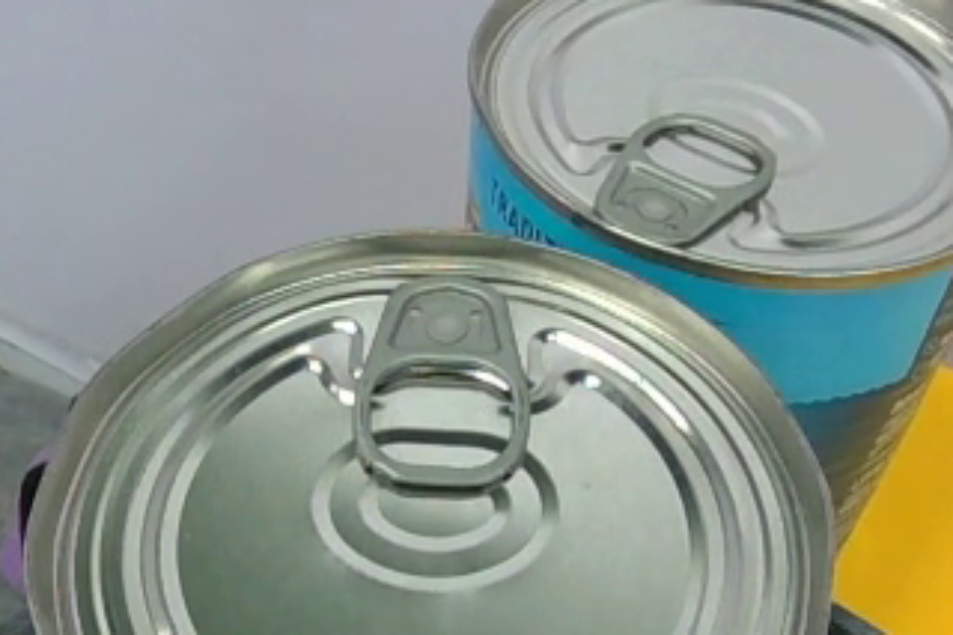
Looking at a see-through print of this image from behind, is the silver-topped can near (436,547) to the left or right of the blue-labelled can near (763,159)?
right
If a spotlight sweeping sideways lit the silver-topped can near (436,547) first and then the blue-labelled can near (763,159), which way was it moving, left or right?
right
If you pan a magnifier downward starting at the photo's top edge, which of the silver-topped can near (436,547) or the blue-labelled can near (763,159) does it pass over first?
the blue-labelled can
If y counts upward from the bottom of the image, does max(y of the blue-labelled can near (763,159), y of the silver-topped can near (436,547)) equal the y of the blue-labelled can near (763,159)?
yes
